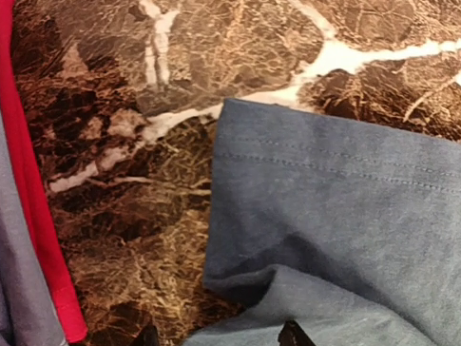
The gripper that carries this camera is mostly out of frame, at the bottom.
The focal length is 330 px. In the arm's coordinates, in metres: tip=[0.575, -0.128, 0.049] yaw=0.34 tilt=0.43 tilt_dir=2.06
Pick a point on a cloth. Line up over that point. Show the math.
Cloth: at (372, 235)
Where the gripper would land: (225, 305)
Offset right in the picture: about 0.056 m
Offset up in the picture: about 0.027 m
Picture right, in the arm's axes = (cos(yaw), sin(yaw)) = (cos(0.34), sin(0.34)) = (0.943, 0.333)
Picture up, in the arm's axes = (-sin(yaw), cos(yaw)) = (-0.333, 0.943)
Move = offset right * picture right + offset up * picture up = 0.056 * (0.943, 0.333) + 0.027 * (-0.333, 0.943) = (0.044, 0.044) m
New position = tip + move = (0.575, -0.128) + (0.044, 0.044) = (0.619, -0.084) m
Length of the move = sqrt(0.044^2 + 0.044^2) = 0.062 m
Already lined up (within 0.02 m)? 0.062 >= 0.02, so no
